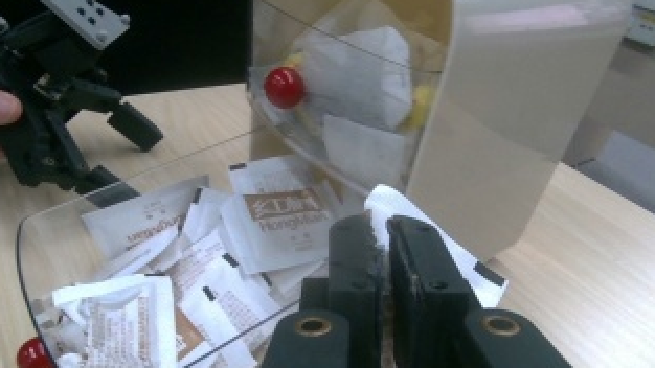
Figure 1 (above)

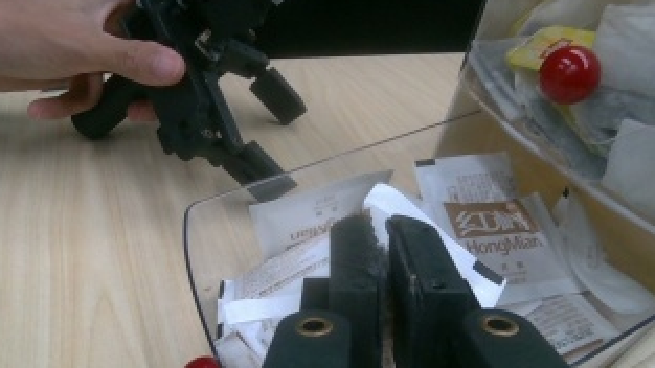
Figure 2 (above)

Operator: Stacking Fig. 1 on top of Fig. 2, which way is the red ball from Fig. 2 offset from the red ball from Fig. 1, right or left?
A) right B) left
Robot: A) right
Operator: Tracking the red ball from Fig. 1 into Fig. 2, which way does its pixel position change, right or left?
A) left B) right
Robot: B) right
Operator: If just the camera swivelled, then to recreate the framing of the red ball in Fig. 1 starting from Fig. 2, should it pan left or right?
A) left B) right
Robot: B) right
